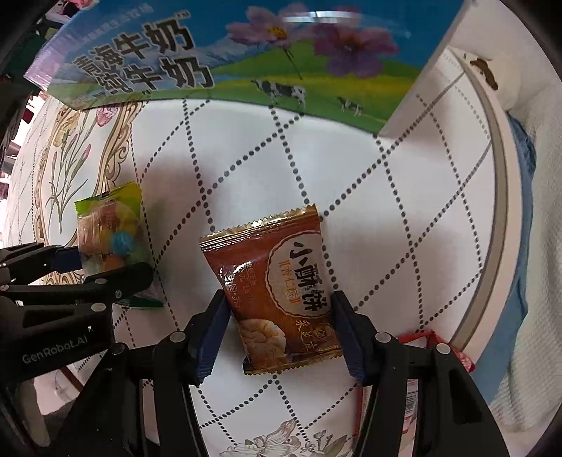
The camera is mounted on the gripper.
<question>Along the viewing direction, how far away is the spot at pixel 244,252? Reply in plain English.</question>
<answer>The camera is 0.106 metres from the spot at pixel 244,252.</answer>
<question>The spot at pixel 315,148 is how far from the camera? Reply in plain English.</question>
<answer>0.126 metres, roughly.</answer>
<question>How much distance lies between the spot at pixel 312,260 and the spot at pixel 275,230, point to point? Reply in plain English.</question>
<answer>It's about 0.024 metres.</answer>
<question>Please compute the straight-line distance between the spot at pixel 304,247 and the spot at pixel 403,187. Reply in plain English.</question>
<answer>Just about 0.077 metres.</answer>
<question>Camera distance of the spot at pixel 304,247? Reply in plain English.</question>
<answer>0.106 metres, roughly.</answer>
